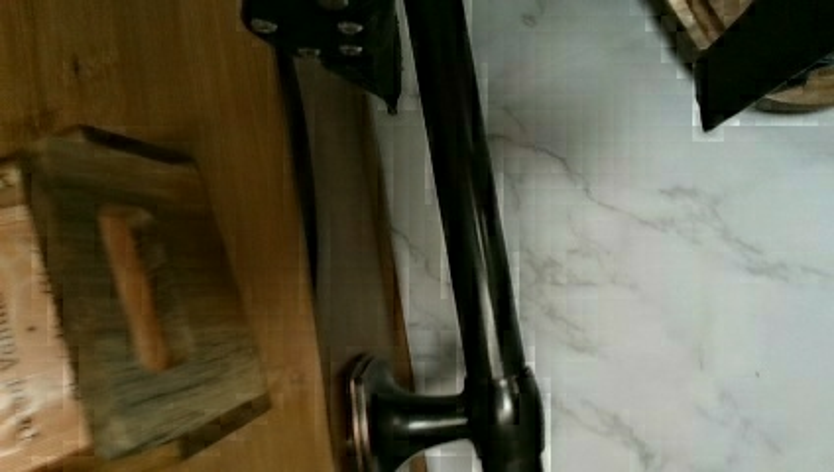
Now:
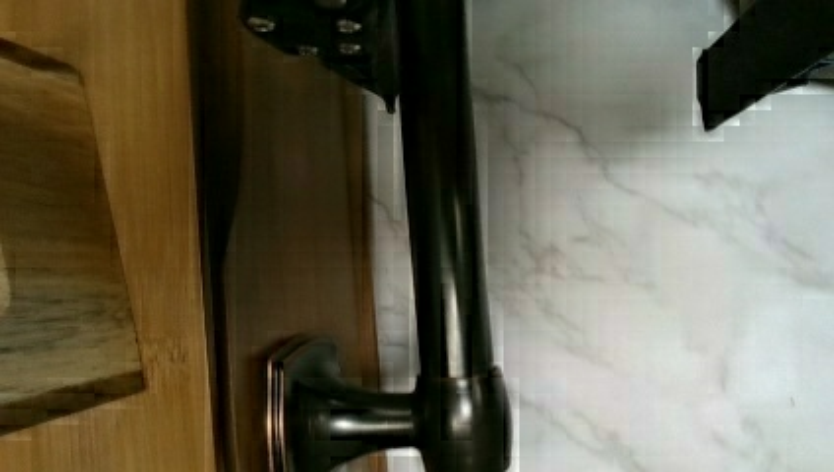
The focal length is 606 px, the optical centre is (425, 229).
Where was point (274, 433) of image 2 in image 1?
[361, 437]
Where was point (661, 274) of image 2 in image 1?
[642, 276]
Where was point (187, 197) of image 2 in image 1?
[295, 253]
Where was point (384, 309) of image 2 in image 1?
[412, 325]
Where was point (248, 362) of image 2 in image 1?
[336, 378]
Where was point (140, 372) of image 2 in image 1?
[266, 395]
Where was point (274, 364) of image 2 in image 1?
[355, 380]
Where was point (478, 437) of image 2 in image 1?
[519, 427]
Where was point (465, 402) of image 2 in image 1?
[506, 398]
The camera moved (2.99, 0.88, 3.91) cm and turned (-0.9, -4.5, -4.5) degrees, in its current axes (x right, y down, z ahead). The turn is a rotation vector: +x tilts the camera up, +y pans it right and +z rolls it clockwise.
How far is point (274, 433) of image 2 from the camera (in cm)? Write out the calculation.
Match in image 1: (361, 437)
Lens distortion: small
Corrected for the turn = (361, 437) rotated by (0.9, 4.5, 4.5) degrees = (393, 421)
Shift in x = 393 - 274 = 119 px
Pixels from centre = 393 - 425 = -32 px
Depth = (focal length · move right - pixels from centre · move ahead) / shift = (606 · 2.99 - (-32) · 3.91) / 119 = (1811.94 - (-125.12)) / 119 = 1937.06 / 119 = 16.3 cm
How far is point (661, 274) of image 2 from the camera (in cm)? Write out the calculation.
Match in image 1: (642, 276)
Lens distortion: small
Corrected for the turn = (642, 276) rotated by (0.9, 4.5, 4.5) degrees = (693, 287)
Shift in x = 693 - 661 = 32 px
Pixels from centre = 693 - 425 = 268 px
Depth = (focal length · move right - pixels from centre · move ahead) / shift = (606 · 2.99 - 268 · 3.91) / 32 = (1811.94 - 1047.88) / 32 = 764.06 / 32 = 23.9 cm
